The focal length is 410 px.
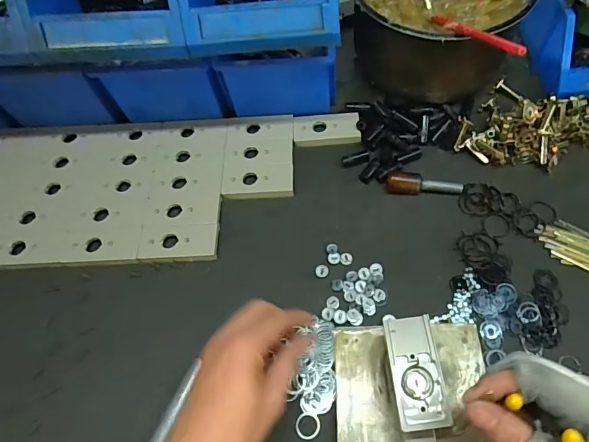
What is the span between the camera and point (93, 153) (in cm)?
59.8

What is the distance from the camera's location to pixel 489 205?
1.615 ft

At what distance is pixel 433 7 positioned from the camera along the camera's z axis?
0.56 meters

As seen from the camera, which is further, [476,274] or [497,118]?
[497,118]

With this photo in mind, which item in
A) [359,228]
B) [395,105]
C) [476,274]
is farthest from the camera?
[395,105]

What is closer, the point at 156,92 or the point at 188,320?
the point at 188,320

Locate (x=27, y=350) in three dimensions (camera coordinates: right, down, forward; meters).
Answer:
(-0.287, 0.140, 0.472)

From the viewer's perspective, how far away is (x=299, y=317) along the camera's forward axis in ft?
1.23

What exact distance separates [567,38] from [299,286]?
1.508 ft

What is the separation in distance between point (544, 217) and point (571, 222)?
0.105ft

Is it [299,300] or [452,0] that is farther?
[452,0]

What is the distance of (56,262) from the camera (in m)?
0.52

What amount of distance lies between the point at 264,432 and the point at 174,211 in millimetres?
309

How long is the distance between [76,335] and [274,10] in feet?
1.35

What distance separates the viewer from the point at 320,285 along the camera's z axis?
1.558 feet

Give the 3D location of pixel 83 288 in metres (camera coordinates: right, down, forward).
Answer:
(-0.248, 0.081, 0.513)

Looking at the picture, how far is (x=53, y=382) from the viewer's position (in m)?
0.46

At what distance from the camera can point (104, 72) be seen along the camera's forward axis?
54.9 cm

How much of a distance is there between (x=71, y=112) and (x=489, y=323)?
0.61m

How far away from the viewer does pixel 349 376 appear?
406 mm

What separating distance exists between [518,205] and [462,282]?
131mm

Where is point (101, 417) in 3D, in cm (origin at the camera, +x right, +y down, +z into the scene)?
(-20.2, 20.7, 45.4)

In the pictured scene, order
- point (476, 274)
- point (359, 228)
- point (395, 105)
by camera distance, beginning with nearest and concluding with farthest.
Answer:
point (476, 274) < point (359, 228) < point (395, 105)
